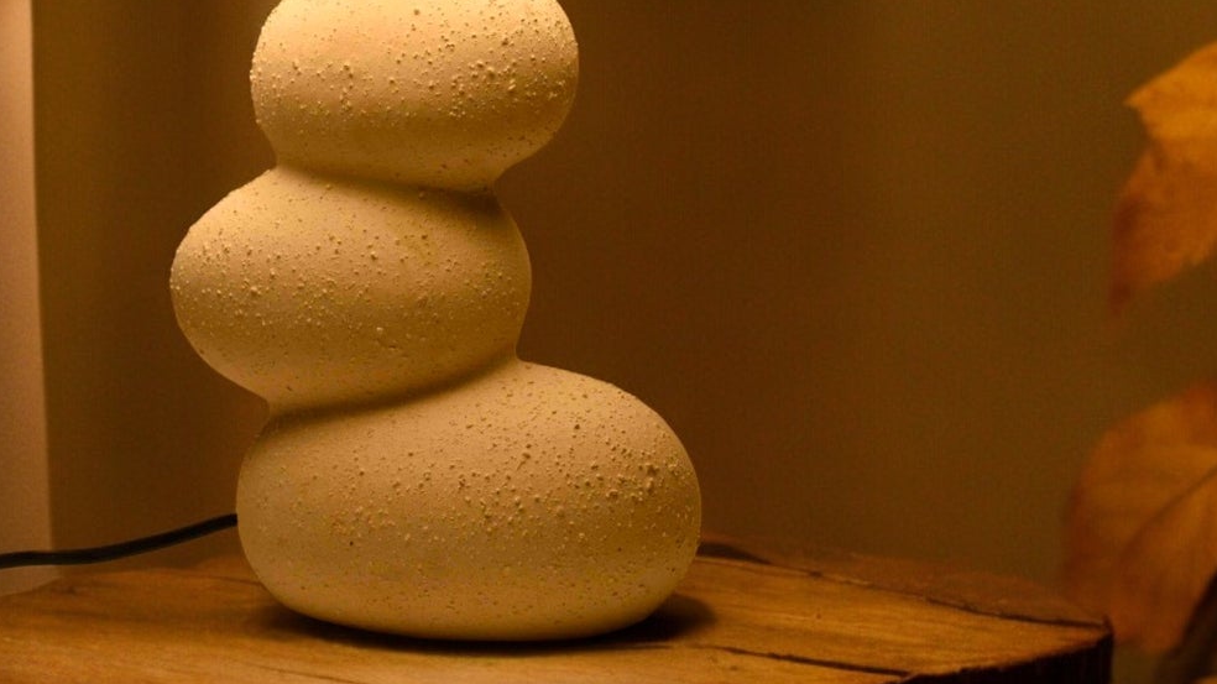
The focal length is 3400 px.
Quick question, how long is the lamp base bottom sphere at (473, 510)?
A ruler laid along the lamp base bottom sphere at (473, 510) would read about 0.149 m.
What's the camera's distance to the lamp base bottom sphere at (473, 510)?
The distance between the lens and the lamp base bottom sphere at (473, 510) is 1.090 m.
